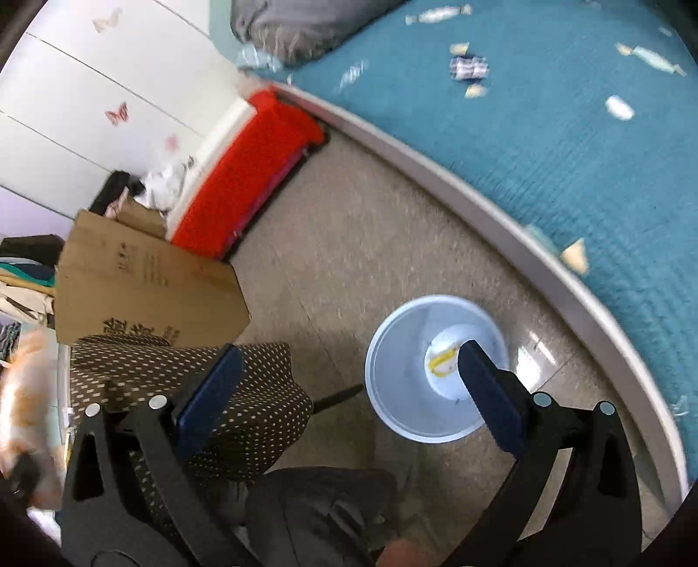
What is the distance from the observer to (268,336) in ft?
3.24

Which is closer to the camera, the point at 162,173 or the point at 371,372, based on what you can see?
the point at 371,372

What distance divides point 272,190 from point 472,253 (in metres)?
0.87

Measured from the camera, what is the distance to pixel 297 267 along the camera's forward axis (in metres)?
1.00

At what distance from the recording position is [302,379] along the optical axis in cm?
84.6

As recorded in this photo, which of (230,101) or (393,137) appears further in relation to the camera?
(230,101)

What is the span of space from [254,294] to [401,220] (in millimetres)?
697

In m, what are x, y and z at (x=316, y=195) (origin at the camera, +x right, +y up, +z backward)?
(-0.138, 0.298, -1.053)

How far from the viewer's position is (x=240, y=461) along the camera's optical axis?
26.0 centimetres

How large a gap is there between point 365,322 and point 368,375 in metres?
0.33

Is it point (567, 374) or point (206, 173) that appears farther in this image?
point (206, 173)

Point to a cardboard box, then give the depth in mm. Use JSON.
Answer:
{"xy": [144, 288], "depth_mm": 716}

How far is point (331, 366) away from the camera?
0.80 metres

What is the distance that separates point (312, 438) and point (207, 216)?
96.2 cm

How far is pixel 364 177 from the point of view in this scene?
939 mm

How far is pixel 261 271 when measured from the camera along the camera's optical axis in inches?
43.89

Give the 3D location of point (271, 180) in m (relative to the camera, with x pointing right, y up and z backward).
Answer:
(-0.341, 0.384, -1.089)

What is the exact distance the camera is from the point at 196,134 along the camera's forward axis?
3.419 feet

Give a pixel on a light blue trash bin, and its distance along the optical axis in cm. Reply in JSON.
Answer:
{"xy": [401, 380], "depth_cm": 53.2}
